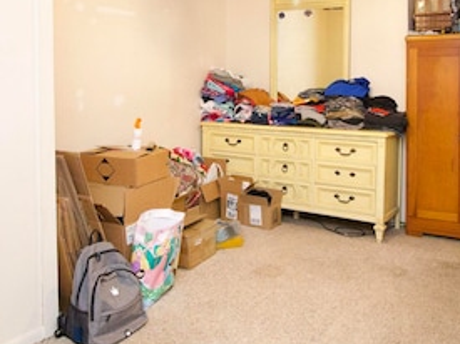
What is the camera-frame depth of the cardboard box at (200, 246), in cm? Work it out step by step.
Opposite edges: (198, 220), (198, 265)
Real size across the view ≈ 30.4 cm
Size in pixels = 265 - 220 = 45 px
Focal length ≈ 500 px
Distance from the camera = focal length · real size / size in pixels = 500 · 30.4 / 45 = 337.8 cm
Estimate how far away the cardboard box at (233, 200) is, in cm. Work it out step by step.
Opposite edges: (236, 176), (236, 221)
Real size across the view ≈ 38.2 cm
Size in pixels = 221 - 176 = 45 px
Distance from the camera = focal length · real size / size in pixels = 500 · 38.2 / 45 = 424.4 cm
